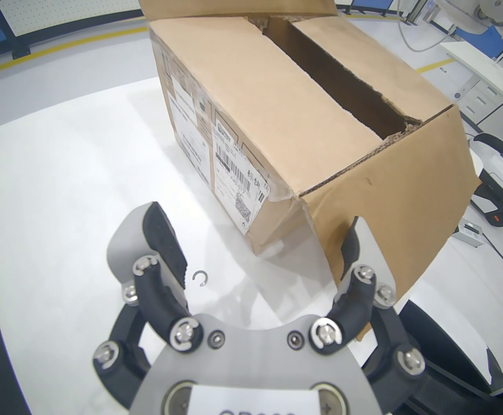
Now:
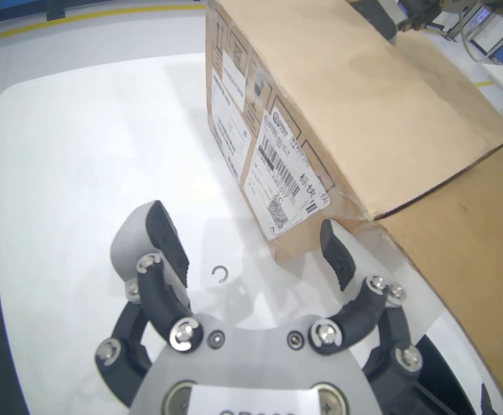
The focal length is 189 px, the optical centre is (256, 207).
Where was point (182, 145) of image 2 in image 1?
[155, 163]
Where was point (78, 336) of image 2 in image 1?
[80, 351]
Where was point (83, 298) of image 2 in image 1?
[80, 315]
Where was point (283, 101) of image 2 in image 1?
[220, 114]
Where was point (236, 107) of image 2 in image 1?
[192, 122]
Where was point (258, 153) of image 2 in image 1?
[216, 159]
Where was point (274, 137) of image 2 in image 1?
[223, 144]
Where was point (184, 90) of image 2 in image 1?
[150, 112]
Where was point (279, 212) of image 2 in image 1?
[243, 207]
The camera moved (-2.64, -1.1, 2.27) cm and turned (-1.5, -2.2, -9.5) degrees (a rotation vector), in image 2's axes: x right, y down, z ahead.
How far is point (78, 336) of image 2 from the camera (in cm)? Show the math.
Match in image 1: (80, 351)
Lens distortion: too large to triangulate
Depth ≈ 16.5 cm
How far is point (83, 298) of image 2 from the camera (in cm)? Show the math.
Match in image 1: (80, 315)
Lens distortion: too large to triangulate
Depth ≈ 17.8 cm
